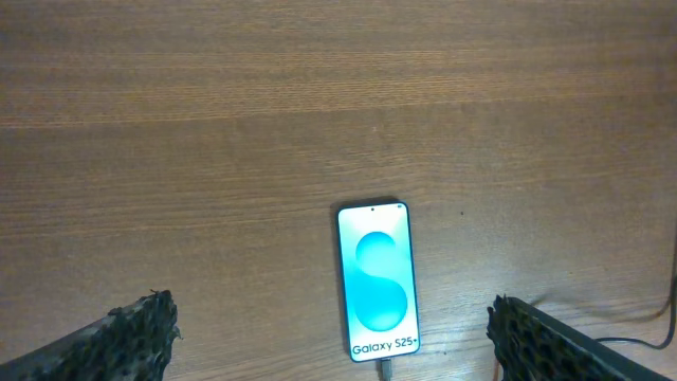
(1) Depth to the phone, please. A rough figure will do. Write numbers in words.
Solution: thirty-five centimetres
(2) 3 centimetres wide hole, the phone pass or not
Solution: no
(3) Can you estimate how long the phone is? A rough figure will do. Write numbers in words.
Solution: sixteen centimetres
